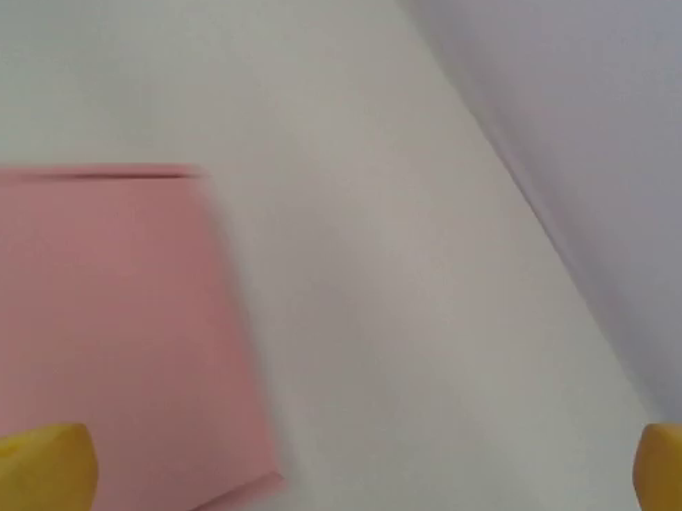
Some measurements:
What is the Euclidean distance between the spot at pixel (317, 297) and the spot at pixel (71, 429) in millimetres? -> 244
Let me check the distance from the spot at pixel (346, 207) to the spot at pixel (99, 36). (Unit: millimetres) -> 179
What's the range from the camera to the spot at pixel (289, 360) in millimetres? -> 303
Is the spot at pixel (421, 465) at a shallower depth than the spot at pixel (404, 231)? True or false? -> True.
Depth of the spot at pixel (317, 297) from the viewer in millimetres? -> 330
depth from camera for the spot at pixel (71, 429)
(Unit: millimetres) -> 88
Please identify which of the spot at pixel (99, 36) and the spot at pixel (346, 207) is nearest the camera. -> spot at pixel (99, 36)
